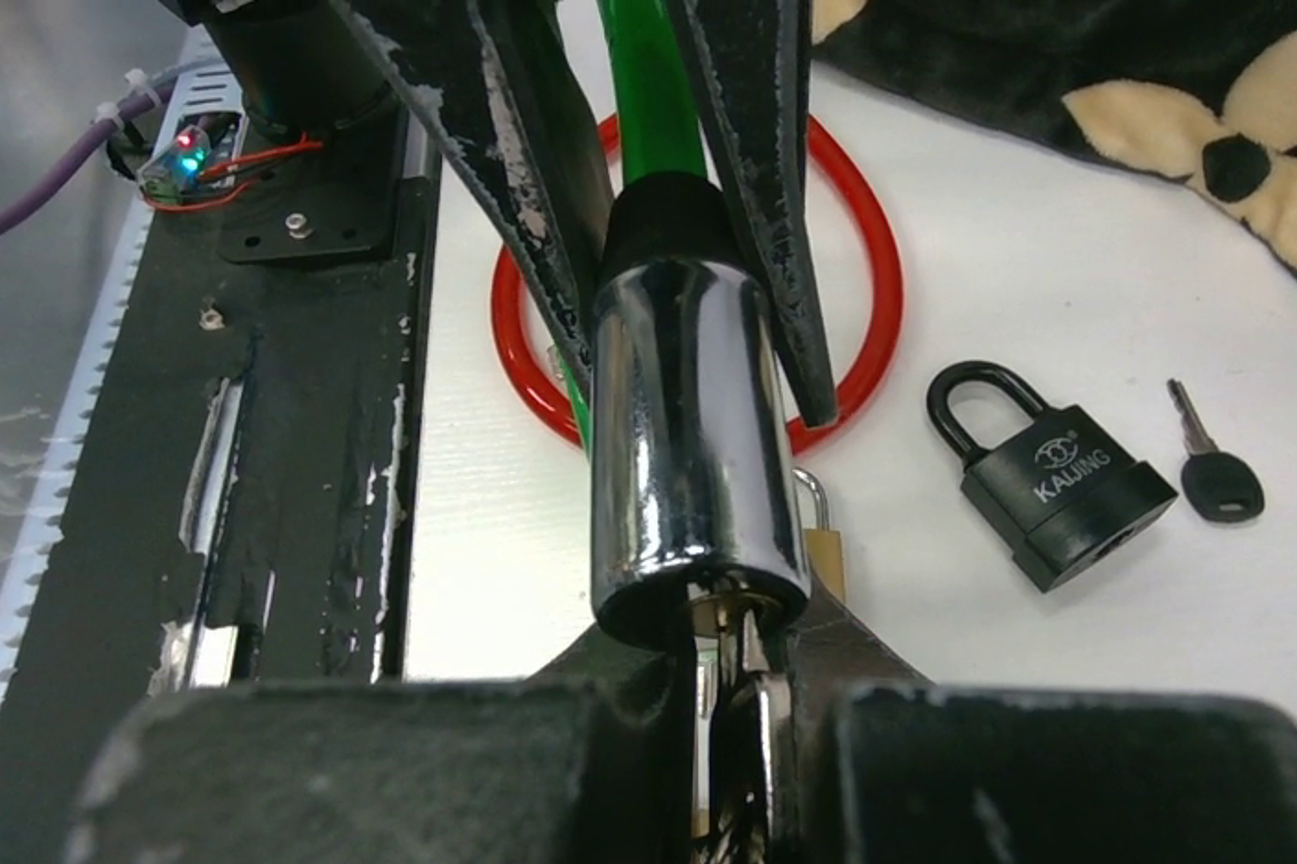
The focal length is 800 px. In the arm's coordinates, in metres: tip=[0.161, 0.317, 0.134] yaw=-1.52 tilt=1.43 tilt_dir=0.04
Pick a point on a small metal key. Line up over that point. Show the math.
Small metal key: at (1222, 489)
Spot straight below the gripper: (735, 534)
Error right in the image ~ 0.181 m
Error up in the image ~ 0.073 m
Image right, in the arm's axes = (cos(yaw), sin(yaw)) = (cos(-1.52), sin(-1.52)) = (0.051, -0.999)
Image up, in the arm's axes = (-sin(yaw), cos(yaw)) = (0.999, 0.051)
Move = error right * image right + error up * image up = 0.181 * (0.051, -0.999) + 0.073 * (0.999, 0.051) = (0.082, -0.177) m
Goal = tip + move = (0.161, 0.317) + (0.082, -0.177) = (0.243, 0.140) m
Length of the move = sqrt(0.082**2 + (-0.177)**2) = 0.195 m
Lined up before the move (within 0.02 m)? 0.195 >= 0.02, so no
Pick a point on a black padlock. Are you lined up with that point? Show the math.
Black padlock: at (1065, 496)
Spot straight below the gripper: (735, 534)
Error right in the image ~ 0.112 m
Error up in the image ~ 0.058 m
Image right, in the arm's axes = (cos(yaw), sin(yaw)) = (cos(-1.52), sin(-1.52)) = (0.051, -0.999)
Image up, in the arm's axes = (-sin(yaw), cos(yaw)) = (0.999, 0.051)
Move = error right * image right + error up * image up = 0.112 * (0.051, -0.999) + 0.058 * (0.999, 0.051) = (0.064, -0.109) m
Goal = tip + move = (0.161, 0.317) + (0.064, -0.109) = (0.225, 0.208) m
Length of the move = sqrt(0.064**2 + (-0.109)**2) = 0.126 m
Lined up (within 0.02 m)? 0.126 >= 0.02, so no
